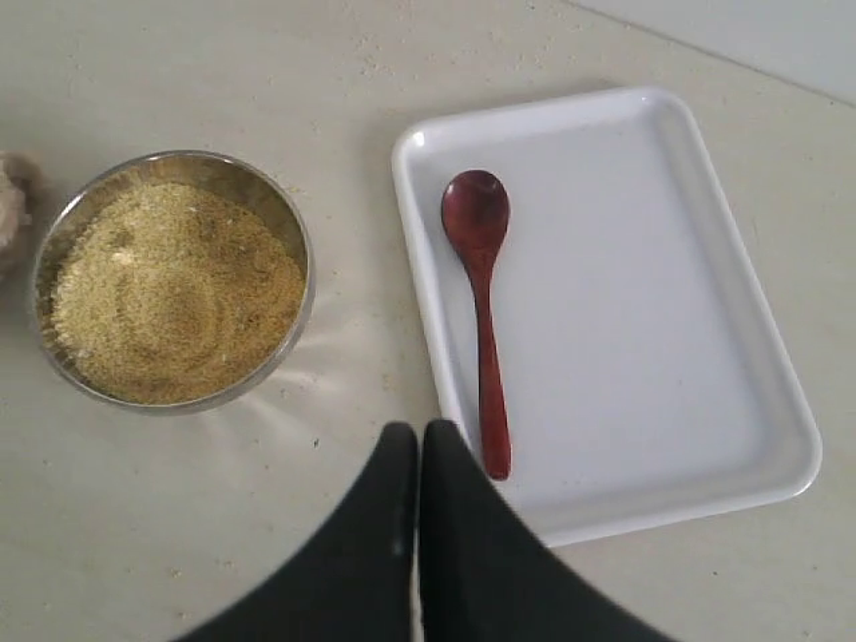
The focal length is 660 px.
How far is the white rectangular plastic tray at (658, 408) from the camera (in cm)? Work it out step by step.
True size ≈ 26.0 cm
Edges: (564, 100), (651, 526)
Apparent size = √((651 - 564)² + (526 - 100)²) = 435 px
Distance from the camera = focal length × true size / apparent size = 660 × 26.0 / 435 = 39.4 cm
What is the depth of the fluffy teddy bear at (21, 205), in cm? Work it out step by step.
True size ≈ 6.6 cm
Edges: (21, 155), (21, 261)
Apparent size = 261 - 155 = 106 px
Distance from the camera = focal length × true size / apparent size = 660 × 6.6 / 106 = 41.1 cm
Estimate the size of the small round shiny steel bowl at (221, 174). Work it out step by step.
True size ≈ 13.8 cm
Edges: (32, 318), (311, 248)
Apparent size = √((311 - 32)² + (318 - 248)²) = 288 px
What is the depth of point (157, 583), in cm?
33.9
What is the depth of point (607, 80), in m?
0.442
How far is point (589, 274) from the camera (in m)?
0.394
